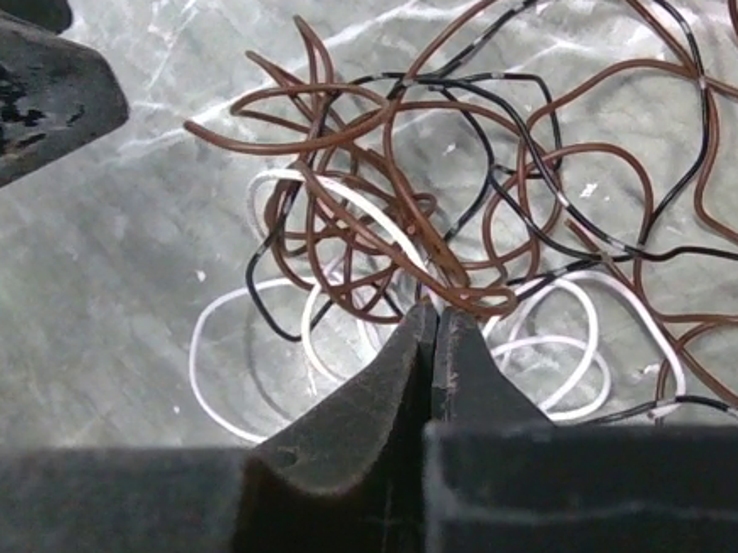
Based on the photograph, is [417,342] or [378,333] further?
[378,333]

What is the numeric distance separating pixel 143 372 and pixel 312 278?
72mm

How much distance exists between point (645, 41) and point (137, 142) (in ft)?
0.513

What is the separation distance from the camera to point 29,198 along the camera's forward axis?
263 mm

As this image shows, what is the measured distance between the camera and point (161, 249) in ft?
0.788

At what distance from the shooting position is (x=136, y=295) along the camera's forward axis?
24.7 cm

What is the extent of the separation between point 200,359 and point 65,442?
6.7 cm

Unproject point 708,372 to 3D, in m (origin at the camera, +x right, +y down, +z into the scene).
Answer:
(0.082, 0.023, 0.169)

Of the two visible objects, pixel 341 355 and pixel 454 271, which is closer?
pixel 454 271

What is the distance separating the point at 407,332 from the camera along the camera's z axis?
4.94 inches

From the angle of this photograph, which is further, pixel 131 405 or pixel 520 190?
pixel 131 405

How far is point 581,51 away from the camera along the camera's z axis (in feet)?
0.569

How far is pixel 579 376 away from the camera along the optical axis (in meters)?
0.182

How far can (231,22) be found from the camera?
0.218 metres

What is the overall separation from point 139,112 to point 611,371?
16.2cm

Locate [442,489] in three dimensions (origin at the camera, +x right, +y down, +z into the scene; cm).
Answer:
(0.3, 0.9, 3.2)

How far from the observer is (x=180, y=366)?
0.794ft

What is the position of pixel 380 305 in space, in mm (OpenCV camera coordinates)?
(4, 8, 205)

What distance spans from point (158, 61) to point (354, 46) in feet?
0.221

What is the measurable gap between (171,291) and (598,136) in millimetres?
140

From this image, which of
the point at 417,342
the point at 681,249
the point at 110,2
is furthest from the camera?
the point at 110,2

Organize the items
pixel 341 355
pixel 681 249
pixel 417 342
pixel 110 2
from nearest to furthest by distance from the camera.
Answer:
pixel 417 342 < pixel 681 249 < pixel 341 355 < pixel 110 2

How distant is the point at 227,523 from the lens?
0.034m
